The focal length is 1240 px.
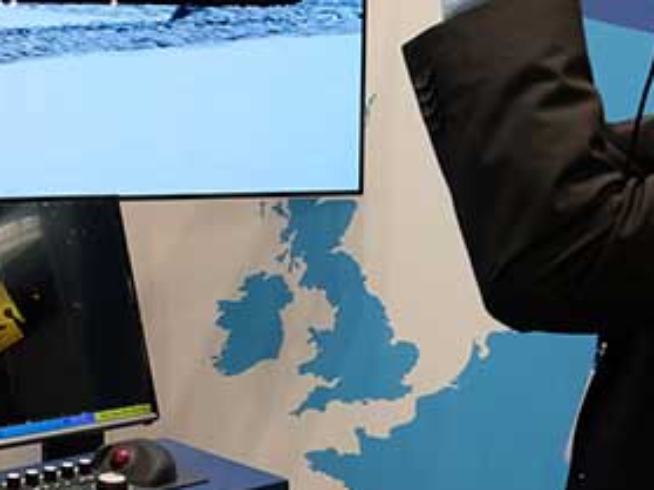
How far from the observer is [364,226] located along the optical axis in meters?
2.64

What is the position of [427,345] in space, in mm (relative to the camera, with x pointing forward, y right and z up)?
(2668, 191, -207)

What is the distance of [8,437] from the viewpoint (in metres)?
1.85

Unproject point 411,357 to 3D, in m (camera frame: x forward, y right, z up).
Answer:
(2.67, 0.16, -0.23)

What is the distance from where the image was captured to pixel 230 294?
2.67 metres

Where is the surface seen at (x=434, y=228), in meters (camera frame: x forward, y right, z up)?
(2.63, 0.20, 0.03)

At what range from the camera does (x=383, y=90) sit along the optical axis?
102 inches

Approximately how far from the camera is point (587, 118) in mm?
989

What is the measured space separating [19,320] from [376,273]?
0.94 metres

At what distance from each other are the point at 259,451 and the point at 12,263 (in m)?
0.96

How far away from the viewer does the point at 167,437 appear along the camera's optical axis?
8.96ft

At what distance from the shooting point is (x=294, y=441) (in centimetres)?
271

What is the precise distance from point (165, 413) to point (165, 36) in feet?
2.87

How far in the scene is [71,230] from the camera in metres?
2.01

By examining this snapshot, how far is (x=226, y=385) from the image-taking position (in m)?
2.70

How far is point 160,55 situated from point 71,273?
494 millimetres

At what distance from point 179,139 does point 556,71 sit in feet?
4.48

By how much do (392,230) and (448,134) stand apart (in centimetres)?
161
